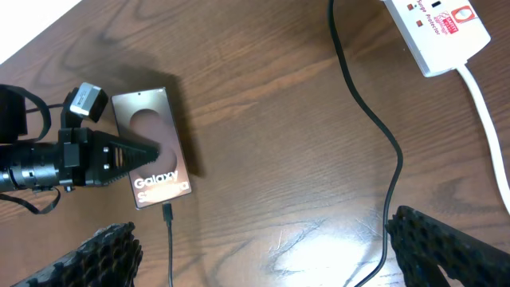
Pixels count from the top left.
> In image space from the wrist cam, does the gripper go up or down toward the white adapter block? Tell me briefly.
Go up.
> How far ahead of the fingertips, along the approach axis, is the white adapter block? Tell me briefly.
About 23.5 cm, forward only.
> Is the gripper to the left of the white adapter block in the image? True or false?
true
